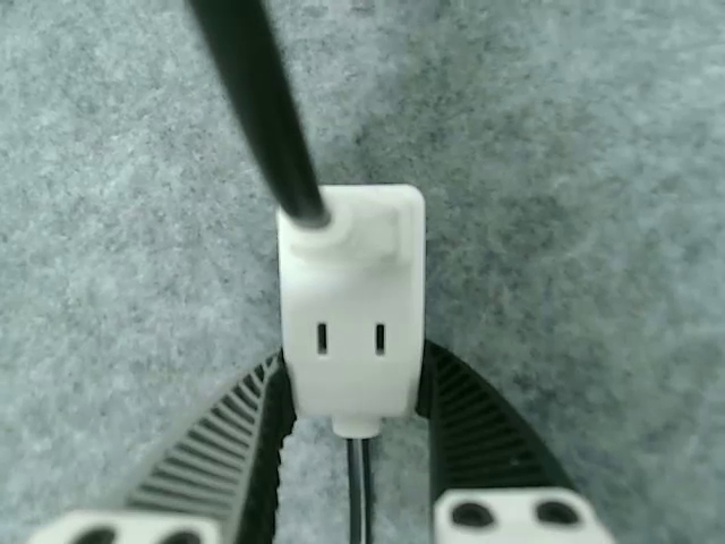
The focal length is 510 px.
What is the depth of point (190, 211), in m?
0.14
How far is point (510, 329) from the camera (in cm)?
13.0
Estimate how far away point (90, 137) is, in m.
0.14
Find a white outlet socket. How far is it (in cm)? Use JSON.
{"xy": [352, 329], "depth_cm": 10.5}
